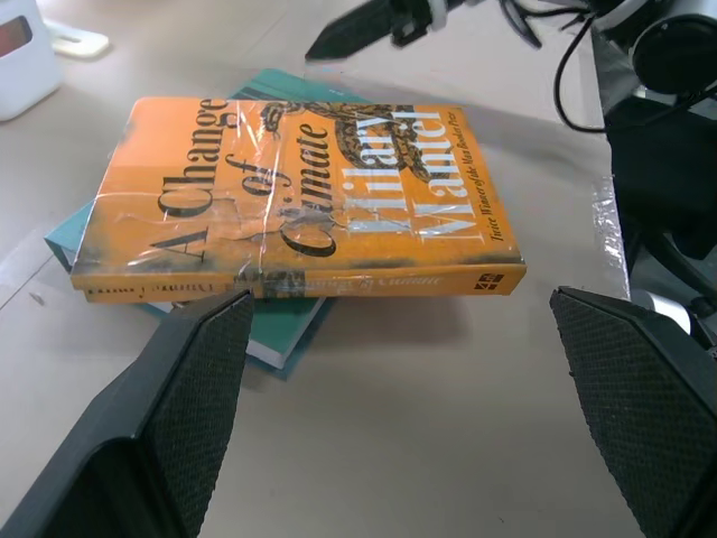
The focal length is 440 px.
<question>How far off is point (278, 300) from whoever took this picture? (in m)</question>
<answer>0.234m</answer>
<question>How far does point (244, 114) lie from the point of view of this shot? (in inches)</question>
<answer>11.1in</answer>
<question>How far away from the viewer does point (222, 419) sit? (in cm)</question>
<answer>8.0cm</answer>
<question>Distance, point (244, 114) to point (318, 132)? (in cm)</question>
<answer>4.9cm</answer>
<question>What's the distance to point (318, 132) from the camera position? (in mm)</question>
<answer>279mm</answer>
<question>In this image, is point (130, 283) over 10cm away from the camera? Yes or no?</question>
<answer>Yes</answer>
